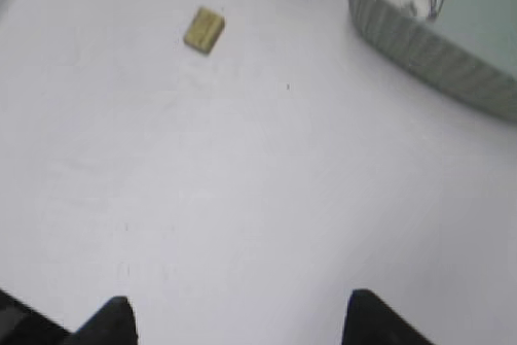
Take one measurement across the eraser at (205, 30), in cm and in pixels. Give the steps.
Real size ~ 2.4 cm
Endpoints: (191, 23), (218, 38)
Apparent size = sqrt((218 - 191)**2 + (38 - 23)**2) = 31 px
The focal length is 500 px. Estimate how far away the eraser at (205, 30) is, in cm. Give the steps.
Distance = focal length * real size / apparent size = 500 * 2.4 / 31 = 38.7 cm
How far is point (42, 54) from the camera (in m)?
0.413
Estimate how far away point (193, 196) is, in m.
0.406
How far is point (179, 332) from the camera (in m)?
0.404
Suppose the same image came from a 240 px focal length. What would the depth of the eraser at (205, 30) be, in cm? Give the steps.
Distance = focal length * real size / apparent size = 240 * 2.4 / 31 = 18.6 cm
